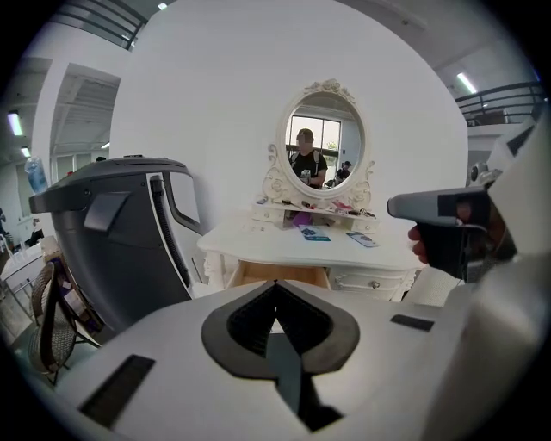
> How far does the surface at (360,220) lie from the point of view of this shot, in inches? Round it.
26 in.
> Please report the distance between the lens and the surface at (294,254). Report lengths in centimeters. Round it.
45 cm.
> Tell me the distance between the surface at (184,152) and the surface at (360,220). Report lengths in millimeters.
1205 mm.
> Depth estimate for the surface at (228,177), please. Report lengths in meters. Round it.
0.78 m.
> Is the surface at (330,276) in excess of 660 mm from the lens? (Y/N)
N.
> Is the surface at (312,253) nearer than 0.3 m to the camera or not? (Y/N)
N.
